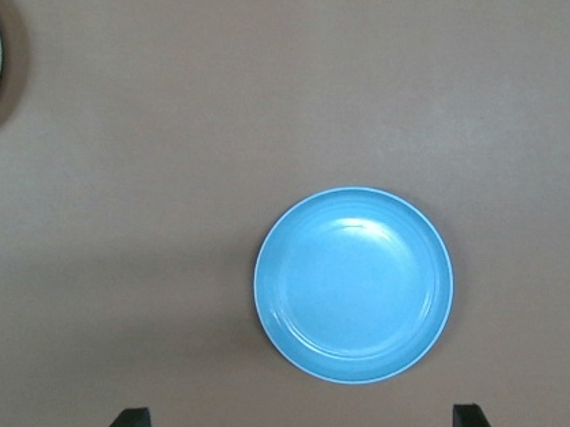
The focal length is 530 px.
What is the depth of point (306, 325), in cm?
54.0
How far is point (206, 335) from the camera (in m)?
0.55
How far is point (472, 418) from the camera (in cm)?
13.7
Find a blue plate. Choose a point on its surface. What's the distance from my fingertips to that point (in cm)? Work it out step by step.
Where the fingertips would meet: pixel (304, 414), depth ~ 16.4 cm
Blue plate: pixel (353, 274), depth ~ 53.8 cm
Ahead = object depth - fingertip depth = 53.8 - 16.4 = 37.4 cm
Right of the fingertips ~ 2.5 cm
Down from the fingertips ~ -0.7 cm
Distance = sqrt(ahead**2 + right**2 + down**2) = sqrt(37.4**2 + 2.5**2 + (-0.7)**2) = 37.5 cm
